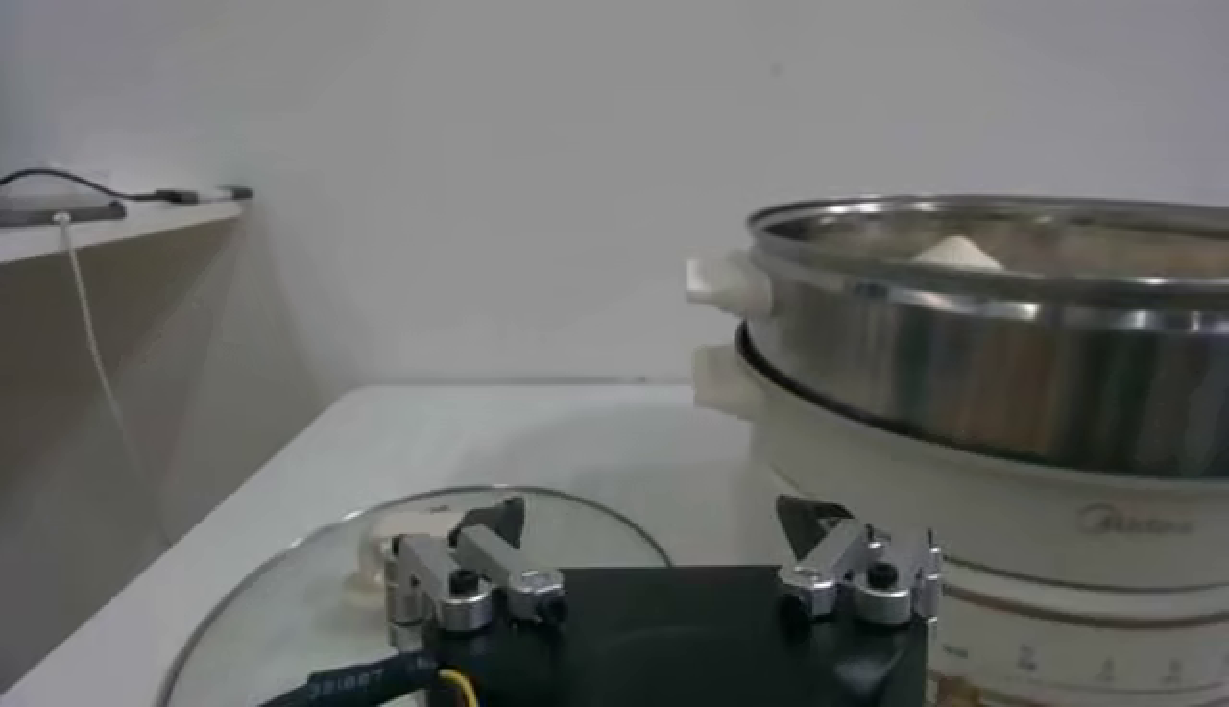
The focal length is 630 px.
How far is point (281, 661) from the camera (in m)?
0.34
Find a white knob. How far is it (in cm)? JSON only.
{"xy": [726, 283], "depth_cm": 33.4}
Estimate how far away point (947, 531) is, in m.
0.28
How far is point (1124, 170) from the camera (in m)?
0.61
